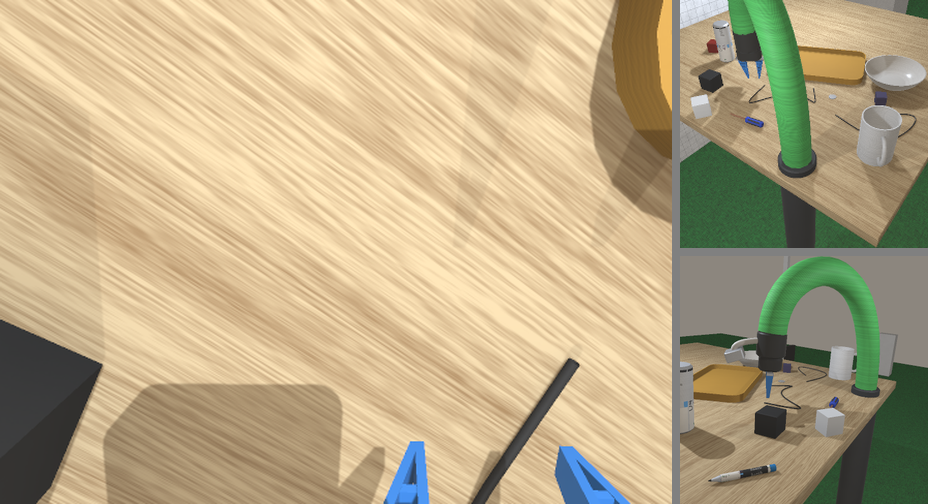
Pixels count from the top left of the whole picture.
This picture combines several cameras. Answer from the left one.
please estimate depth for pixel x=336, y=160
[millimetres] Maybe 124 millimetres.
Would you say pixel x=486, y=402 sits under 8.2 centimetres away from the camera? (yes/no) No
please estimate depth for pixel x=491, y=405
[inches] About 5.5 inches.
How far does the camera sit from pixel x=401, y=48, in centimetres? I'd estimate 11.5 centimetres.
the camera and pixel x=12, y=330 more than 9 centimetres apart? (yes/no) Yes
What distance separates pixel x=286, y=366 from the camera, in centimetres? 14.2 centimetres or so.
